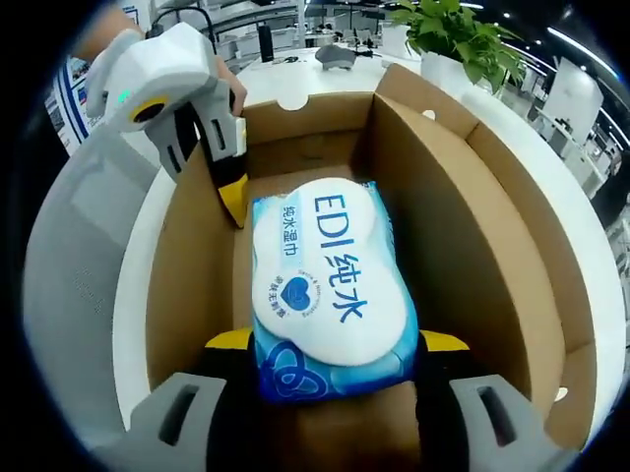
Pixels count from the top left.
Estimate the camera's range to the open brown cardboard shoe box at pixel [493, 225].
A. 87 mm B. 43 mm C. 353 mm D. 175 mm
A. 87 mm
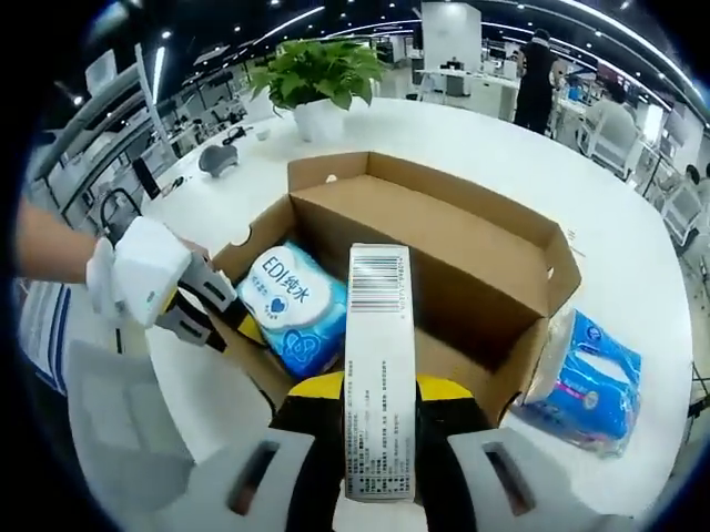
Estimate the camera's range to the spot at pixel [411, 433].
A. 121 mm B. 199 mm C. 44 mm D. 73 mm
D. 73 mm
